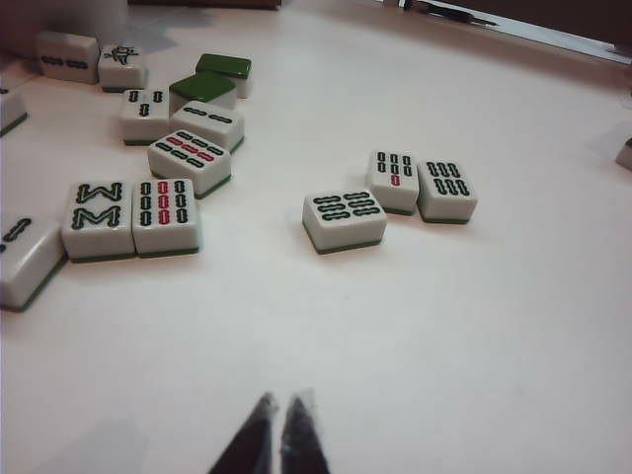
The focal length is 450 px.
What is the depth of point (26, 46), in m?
0.421
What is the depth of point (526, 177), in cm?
37.2
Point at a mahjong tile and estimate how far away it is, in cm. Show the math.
Pixel: (346, 219)
Endpoints: (304, 226), (383, 212)
Size in pixels = sqrt((383 - 304)**2 + (226 - 212)**2) = 80 px
Actual size ~ 5.0 cm
Distance = focal length * actual size / size in pixels = 450 * 5.0 / 80 = 28.1 cm
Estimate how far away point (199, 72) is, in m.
0.415
